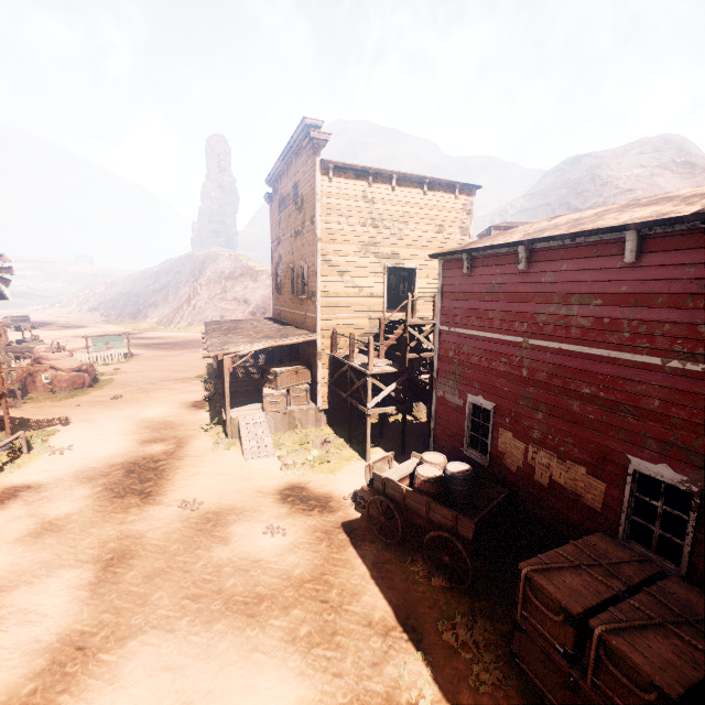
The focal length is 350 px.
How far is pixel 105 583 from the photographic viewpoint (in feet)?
24.2

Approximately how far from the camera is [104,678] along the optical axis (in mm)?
5566

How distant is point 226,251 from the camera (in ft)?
235

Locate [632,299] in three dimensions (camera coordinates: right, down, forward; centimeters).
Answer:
(463, -88, 582)

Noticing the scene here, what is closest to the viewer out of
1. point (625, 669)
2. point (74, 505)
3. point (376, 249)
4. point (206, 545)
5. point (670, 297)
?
point (625, 669)

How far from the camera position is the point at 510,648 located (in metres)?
6.09

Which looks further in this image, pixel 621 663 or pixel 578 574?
pixel 578 574

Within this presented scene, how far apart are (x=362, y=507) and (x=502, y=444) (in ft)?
13.8

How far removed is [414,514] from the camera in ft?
26.6

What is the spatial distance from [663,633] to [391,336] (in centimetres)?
1112

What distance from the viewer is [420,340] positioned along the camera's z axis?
16.3 meters

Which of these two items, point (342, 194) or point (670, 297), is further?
point (342, 194)

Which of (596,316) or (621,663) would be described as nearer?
(621,663)

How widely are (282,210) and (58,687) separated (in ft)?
64.0

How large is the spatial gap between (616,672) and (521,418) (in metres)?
4.44

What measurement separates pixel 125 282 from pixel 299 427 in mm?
79003

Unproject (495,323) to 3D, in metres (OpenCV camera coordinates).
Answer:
(3.47, -0.71, 8.58)

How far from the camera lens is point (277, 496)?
34.7 ft

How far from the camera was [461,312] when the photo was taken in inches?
381

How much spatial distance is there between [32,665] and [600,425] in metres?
10.5

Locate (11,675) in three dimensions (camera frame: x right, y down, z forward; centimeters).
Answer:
(-541, 513, 559)

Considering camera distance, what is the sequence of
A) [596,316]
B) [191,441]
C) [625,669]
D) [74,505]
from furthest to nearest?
1. [191,441]
2. [74,505]
3. [596,316]
4. [625,669]

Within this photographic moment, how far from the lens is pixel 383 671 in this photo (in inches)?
225
